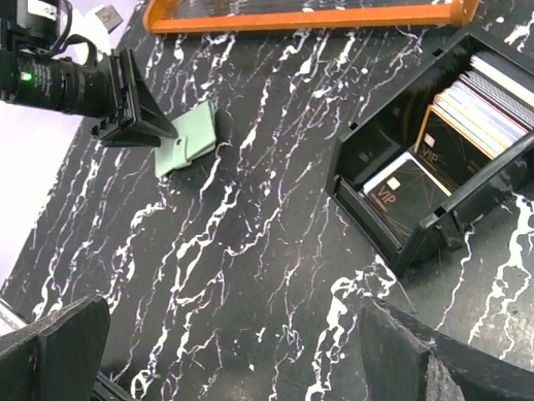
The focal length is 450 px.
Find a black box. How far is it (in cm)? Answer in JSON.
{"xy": [381, 136], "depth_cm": 41.3}
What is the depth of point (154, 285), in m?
0.569
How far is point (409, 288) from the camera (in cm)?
40.1
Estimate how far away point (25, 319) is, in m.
0.691
